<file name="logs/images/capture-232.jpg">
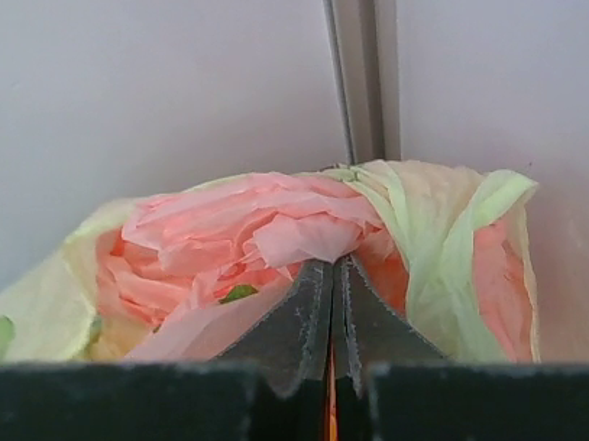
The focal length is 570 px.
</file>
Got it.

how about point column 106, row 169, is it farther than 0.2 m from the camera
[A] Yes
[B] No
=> [A] Yes
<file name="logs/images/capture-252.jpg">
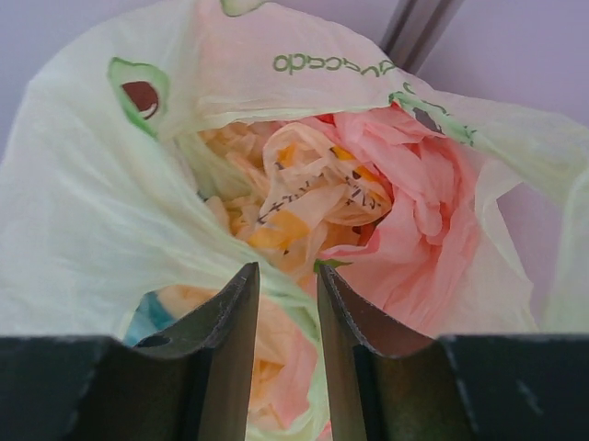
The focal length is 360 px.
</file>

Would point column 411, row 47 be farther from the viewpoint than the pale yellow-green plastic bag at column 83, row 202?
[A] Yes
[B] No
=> [A] Yes
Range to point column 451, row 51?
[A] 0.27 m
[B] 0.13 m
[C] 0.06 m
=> [A] 0.27 m
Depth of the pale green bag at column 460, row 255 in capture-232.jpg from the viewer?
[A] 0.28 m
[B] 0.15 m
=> [B] 0.15 m
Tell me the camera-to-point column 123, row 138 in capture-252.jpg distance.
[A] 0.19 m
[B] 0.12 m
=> [A] 0.19 m
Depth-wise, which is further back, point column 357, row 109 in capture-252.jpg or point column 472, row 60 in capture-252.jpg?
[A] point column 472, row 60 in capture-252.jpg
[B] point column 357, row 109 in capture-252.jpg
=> [A] point column 472, row 60 in capture-252.jpg
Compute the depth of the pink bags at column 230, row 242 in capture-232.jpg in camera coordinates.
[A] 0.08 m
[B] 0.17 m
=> [B] 0.17 m
